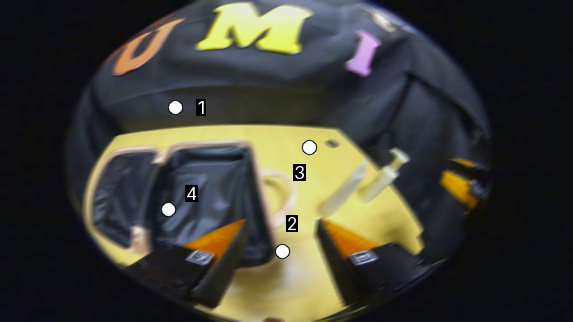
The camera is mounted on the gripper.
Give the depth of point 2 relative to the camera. ~8.8 in
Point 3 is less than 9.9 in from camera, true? no
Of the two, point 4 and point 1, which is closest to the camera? point 4
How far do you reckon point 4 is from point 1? ~16.3 in
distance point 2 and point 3 ~15.3 in
